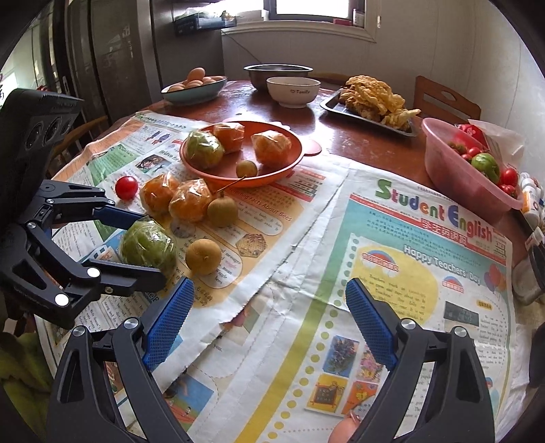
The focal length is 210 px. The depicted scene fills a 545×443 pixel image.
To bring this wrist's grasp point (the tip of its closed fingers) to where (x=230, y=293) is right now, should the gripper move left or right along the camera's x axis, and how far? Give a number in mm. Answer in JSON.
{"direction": "left", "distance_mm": 29}

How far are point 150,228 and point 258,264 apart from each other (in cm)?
8.6

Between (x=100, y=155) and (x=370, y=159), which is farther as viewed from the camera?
(x=100, y=155)

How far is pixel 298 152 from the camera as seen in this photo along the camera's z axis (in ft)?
0.74

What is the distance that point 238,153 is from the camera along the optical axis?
255 millimetres

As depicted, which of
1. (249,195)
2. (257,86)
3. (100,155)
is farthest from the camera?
(257,86)

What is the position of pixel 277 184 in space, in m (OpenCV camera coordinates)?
(0.008, -0.043, 0.220)

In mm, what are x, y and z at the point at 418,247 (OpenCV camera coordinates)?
(142, 21, 163)

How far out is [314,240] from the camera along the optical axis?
6.73 inches

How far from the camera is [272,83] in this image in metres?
0.35

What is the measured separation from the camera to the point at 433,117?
2.249 feet

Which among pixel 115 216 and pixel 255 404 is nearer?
pixel 255 404

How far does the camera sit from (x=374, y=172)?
0.23m

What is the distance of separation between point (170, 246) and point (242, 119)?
302 millimetres

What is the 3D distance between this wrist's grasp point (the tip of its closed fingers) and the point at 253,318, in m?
0.03

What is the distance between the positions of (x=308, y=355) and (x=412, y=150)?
36.6cm

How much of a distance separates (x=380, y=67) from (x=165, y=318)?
4.391 ft

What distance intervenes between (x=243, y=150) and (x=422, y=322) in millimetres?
272

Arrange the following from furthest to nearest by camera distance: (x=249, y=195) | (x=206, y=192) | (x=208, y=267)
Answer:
(x=249, y=195) > (x=206, y=192) > (x=208, y=267)

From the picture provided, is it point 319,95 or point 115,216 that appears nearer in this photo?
point 115,216

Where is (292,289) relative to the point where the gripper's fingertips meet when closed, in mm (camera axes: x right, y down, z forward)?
(15, 9, 15)

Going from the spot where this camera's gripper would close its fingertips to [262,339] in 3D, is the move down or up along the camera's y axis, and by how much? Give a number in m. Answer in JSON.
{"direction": "down", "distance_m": 0.037}

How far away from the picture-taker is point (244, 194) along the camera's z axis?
8.26 inches

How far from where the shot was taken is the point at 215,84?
41.8 cm

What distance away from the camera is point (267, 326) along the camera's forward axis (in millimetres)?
127

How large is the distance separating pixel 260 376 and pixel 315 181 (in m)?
0.19

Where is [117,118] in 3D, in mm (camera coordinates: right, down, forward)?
(-879, -617, 847)
